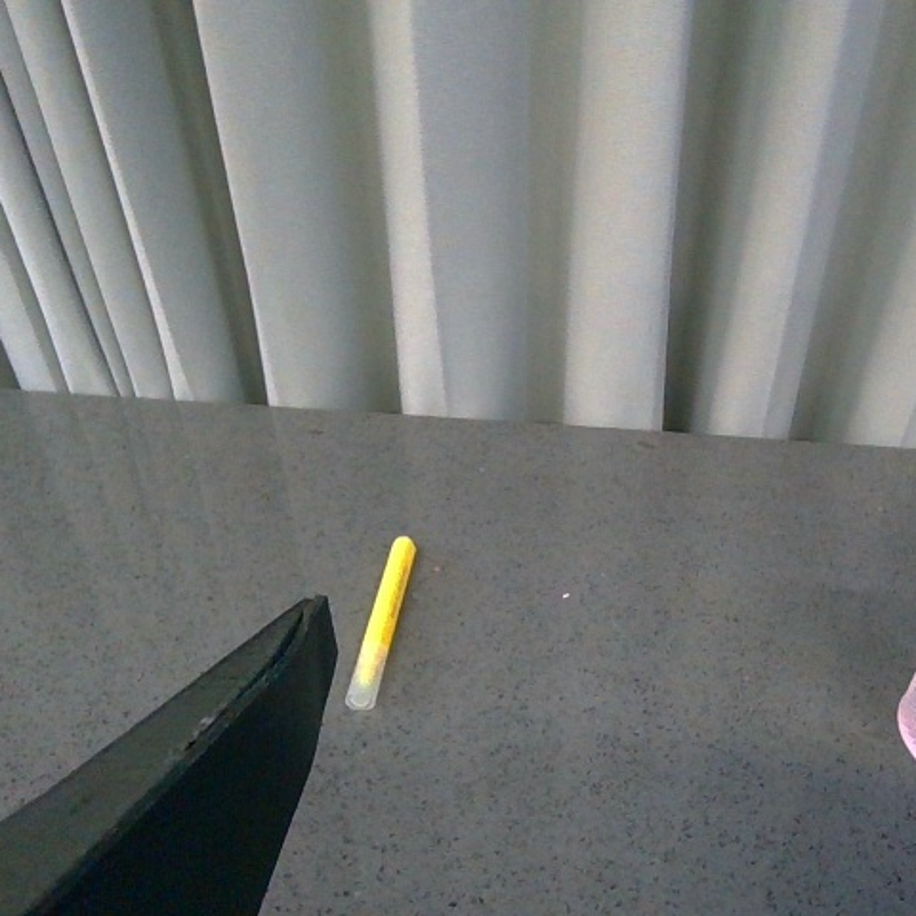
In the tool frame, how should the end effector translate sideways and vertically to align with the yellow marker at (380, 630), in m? left: 0.113 metres, then down: 0.227 metres
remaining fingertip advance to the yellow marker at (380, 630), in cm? 25.3 centimetres
